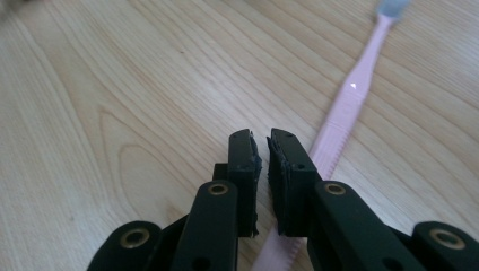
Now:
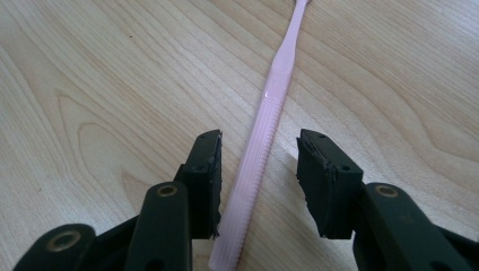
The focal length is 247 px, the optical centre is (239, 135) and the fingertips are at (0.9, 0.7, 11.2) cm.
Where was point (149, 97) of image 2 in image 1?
[201, 119]
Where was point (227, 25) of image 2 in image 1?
[290, 44]
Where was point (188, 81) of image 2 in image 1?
[246, 104]
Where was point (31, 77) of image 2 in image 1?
[73, 91]
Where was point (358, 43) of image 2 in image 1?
[448, 69]
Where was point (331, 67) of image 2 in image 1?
[415, 94]
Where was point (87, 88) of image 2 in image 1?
[132, 105]
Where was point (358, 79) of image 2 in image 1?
[452, 110]
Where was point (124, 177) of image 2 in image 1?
[170, 212]
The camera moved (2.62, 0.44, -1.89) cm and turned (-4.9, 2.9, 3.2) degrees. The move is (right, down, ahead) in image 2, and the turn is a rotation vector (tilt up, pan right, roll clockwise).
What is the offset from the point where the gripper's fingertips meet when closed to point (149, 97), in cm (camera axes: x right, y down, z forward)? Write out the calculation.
Match in image 1: (201, 119)
Lens distortion: small
With the camera's turn undone = (201, 119) rotated by (4.9, -2.9, -3.2) degrees = (186, 100)
Parallax in x = 186 − 149 = 37 px
Pixels from centre = 186 − 239 = -53 px
Depth = (focal length × move right − pixels from centre × move ahead) / parallax = (247 × 2.62 − (-53) × (-1.89)) / 37 = (647.14 − 100.17) / 37 = 546.97 / 37 = 14.8 cm
Right of the camera = (x − centre x) × depth / focal length = (149 − 239) × 14.8 / 247 = -5.4 cm
Down from the camera = (y − centre y) × depth / focal length = (97 − 135) × 14.8 / 247 = -2.3 cm
From the fingertips = (right, down, depth) − fingertips = (-5.4, -2.3, 14.8) − (0.9, 0.7, 11.2) = (-6.3, -3.0, 3.6) cm
Between the fingers? no
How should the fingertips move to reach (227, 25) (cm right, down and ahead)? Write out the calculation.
Match in image 1: (290, 44)
Lens distortion: small
With the camera's turn undone = (290, 44) rotated by (4.9, -2.9, -3.2) degrees = (273, 18)
Parallax in x = 273 − 227 = 46 px
Pixels from centre = 273 − 239 = 34 px
Depth = (focal length × move right − pixels from centre × move ahead) / parallax = (247 × 2.62 − 34 × (-1.89)) / 46 = (647.14 − (-64.26)) / 46 = 711.4 / 46 = 15.5 cm
Right of the camera = (x − centre x) × depth / focal length = (227 − 239) × 15.5 / 247 = -0.8 cm
Down from the camera = (y − centre y) × depth / focal length = (25 − 135) × 15.5 / 247 = -6.9 cm
From the fingertips = (right, down, depth) − fingertips = (-0.8, -6.9, 15.5) − (0.9, 0.7, 11.2) = (-1.7, -7.6, 4.3) cm
Between the fingers? no
